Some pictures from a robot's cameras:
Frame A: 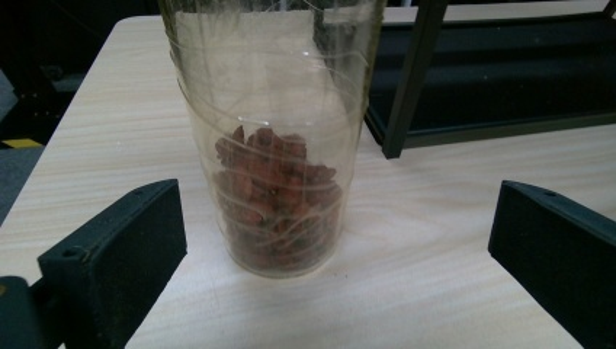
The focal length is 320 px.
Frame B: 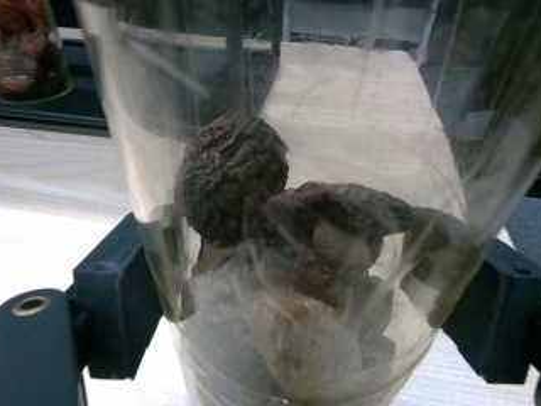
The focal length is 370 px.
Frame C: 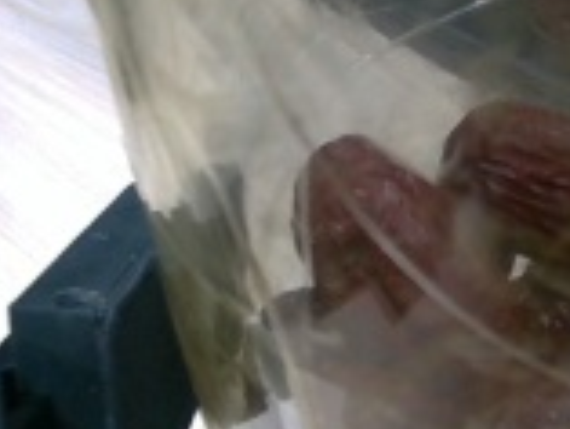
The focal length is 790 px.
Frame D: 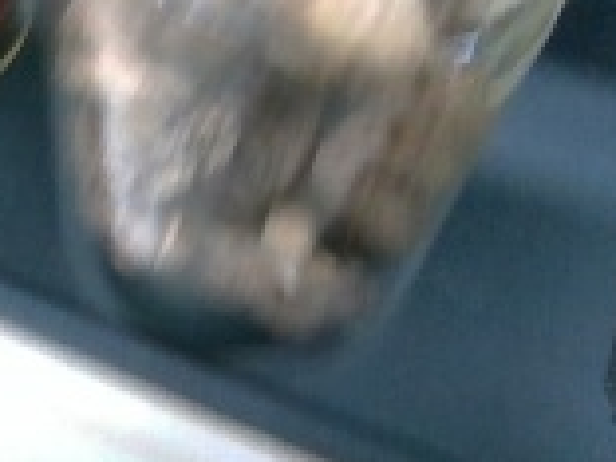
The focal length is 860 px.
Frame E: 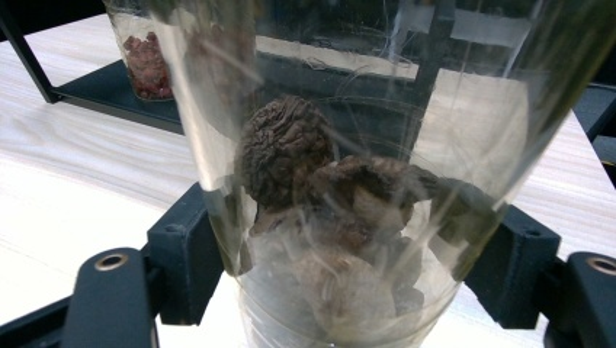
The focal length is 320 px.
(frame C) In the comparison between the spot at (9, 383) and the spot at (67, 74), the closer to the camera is the spot at (9, 383).
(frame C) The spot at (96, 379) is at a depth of 7.2 centimeters.
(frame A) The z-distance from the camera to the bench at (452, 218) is 18.8 centimeters.
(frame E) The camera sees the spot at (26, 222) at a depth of 22.7 centimeters.
